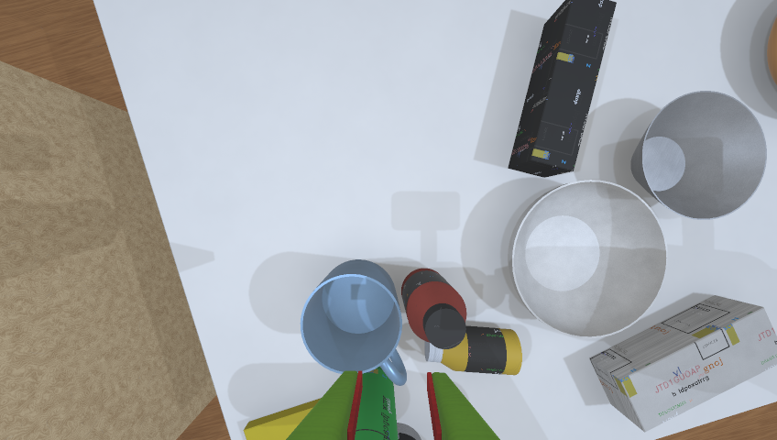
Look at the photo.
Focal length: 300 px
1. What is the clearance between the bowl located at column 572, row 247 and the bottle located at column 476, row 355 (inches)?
About 1.0 inches
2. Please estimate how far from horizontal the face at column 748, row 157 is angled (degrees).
About 58 degrees
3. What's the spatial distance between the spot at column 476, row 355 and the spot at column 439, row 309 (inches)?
About 4.0 inches
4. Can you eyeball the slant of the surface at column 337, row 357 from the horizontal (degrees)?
About 90 degrees
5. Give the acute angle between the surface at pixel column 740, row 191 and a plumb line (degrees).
About 31 degrees
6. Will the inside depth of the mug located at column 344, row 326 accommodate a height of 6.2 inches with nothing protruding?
No
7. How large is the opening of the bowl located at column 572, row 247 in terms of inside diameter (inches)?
About 5.7 inches
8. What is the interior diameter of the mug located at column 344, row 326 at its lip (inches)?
About 3.1 inches
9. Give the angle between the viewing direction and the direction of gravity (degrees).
About 2 degrees
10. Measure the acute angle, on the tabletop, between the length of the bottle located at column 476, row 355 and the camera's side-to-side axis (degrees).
About 5 degrees
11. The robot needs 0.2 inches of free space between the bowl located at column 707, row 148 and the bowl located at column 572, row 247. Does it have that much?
Yes
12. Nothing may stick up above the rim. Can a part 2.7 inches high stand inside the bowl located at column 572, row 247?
No
